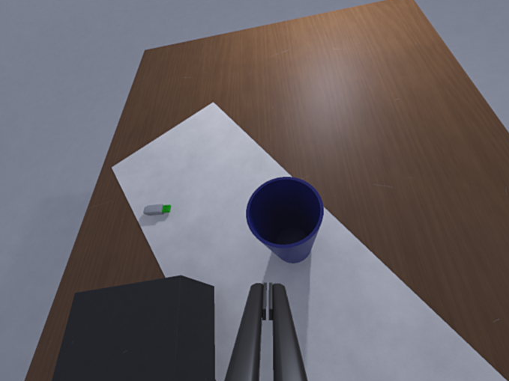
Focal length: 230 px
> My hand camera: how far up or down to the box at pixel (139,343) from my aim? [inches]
4.3 inches down
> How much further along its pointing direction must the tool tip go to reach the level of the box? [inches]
2.7 inches
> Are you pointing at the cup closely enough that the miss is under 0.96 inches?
No
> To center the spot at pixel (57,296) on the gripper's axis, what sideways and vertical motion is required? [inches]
12.0 inches to the left, 6.2 inches down
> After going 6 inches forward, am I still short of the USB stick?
Yes
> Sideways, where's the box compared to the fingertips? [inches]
4.4 inches to the left
